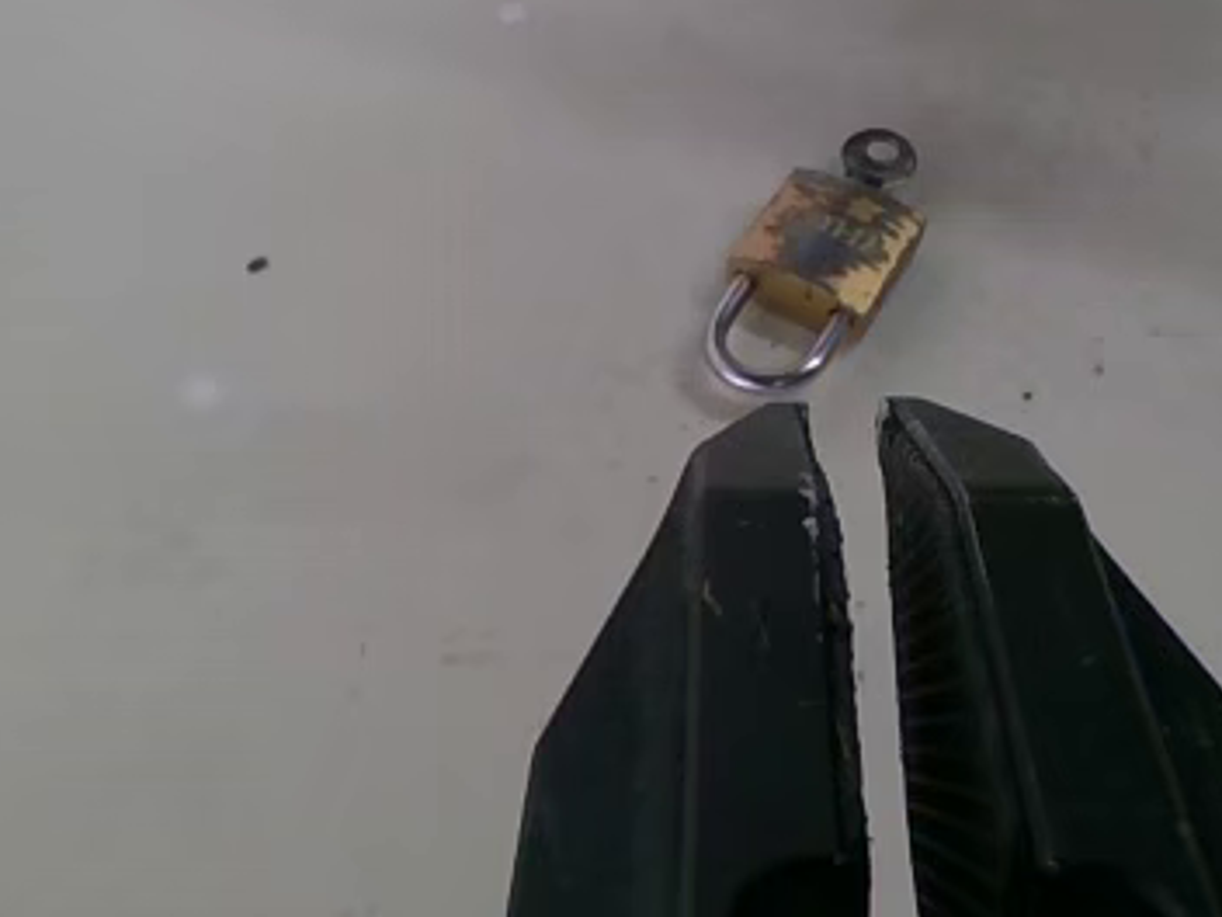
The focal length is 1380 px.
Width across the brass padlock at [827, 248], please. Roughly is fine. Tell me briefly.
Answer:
Probably around 24 mm.
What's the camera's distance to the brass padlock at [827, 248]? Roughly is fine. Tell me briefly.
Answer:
Roughly 208 mm.
